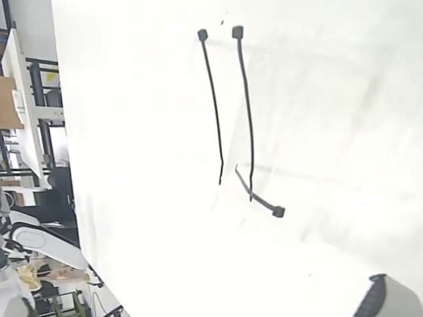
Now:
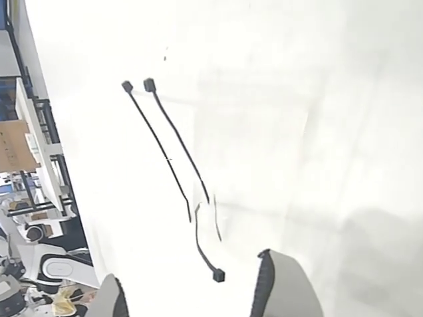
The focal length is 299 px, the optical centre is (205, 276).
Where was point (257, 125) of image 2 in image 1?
[316, 92]
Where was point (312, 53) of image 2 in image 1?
[387, 31]
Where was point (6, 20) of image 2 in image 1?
out of view
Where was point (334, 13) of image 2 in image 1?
out of view
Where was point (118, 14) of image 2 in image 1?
out of view
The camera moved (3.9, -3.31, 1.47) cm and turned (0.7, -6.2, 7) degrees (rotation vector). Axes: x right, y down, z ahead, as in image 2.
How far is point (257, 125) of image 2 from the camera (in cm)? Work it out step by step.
In image 1: (316, 92)
Lens distortion: small
Corrected for the turn = (316, 92) rotated by (-0.7, 6.2, -7) degrees = (329, 75)
Shift in x = 329 - 257 = 72 px
Pixels from centre = 329 - 205 = 124 px
Depth = (focal length * move right - pixels from centre * move ahead) / shift = (299 * 3.9 - 124 * 1.47) / 72 = (1166.1 - 182.28) / 72 = 983.82 / 72 = 13.7 cm
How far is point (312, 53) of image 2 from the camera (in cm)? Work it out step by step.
In image 1: (387, 31)
Lens distortion: small
Corrected for the turn = (387, 31) rotated by (-0.7, 6.2, -7) degrees = (398, -3)
Shift in x = 398 - 312 = 86 px
Pixels from centre = 398 - 205 = 193 px
Depth = (focal length * move right - pixels from centre * move ahead) / shift = (299 * 3.9 - 193 * 1.47) / 86 = (1166.1 - 283.71) / 86 = 882.39 / 86 = 10.3 cm
